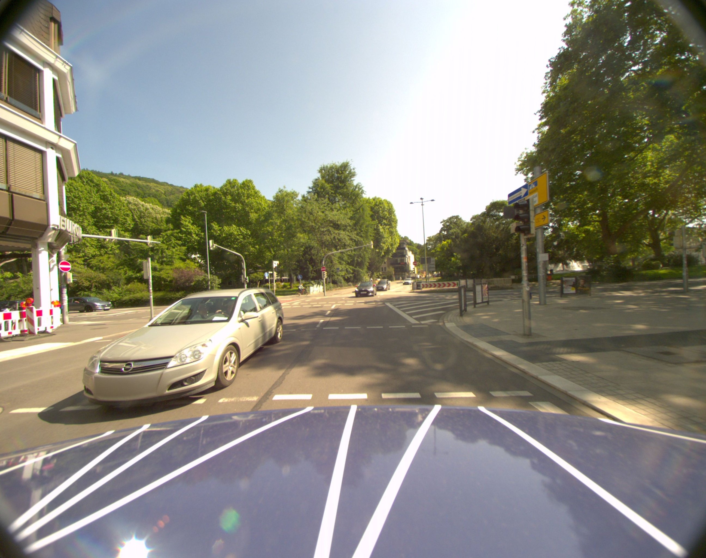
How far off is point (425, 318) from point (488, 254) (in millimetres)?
28585

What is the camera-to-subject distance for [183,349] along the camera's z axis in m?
3.46

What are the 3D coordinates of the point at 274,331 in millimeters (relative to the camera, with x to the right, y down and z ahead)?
(-2037, 1280, 6363)

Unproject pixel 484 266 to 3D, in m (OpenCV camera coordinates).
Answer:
(17.35, -1.97, 33.00)

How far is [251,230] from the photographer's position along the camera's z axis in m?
70.3

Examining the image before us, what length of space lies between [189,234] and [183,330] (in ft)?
246

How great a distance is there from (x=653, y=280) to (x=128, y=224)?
99.0m

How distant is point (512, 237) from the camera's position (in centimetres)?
585

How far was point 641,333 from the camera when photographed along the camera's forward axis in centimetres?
598

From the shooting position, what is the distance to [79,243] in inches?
482

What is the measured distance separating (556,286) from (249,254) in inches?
2773

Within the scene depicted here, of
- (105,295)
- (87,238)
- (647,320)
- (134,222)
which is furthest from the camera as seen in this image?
(134,222)

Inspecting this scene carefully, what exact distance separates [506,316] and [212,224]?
71694 millimetres

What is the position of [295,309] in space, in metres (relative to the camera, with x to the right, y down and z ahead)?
(-3.73, 1.75, 15.83)

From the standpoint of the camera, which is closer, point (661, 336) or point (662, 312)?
point (661, 336)

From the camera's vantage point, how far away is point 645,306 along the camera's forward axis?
9.38 m

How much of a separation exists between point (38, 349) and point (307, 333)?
28.9 feet

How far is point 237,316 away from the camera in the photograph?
465 centimetres

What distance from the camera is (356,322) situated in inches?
401

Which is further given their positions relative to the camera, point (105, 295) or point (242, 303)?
point (105, 295)

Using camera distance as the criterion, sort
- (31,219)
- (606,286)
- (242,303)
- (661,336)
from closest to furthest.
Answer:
(242,303)
(661,336)
(31,219)
(606,286)

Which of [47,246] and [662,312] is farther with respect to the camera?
[47,246]

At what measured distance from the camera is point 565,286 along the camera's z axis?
1343cm
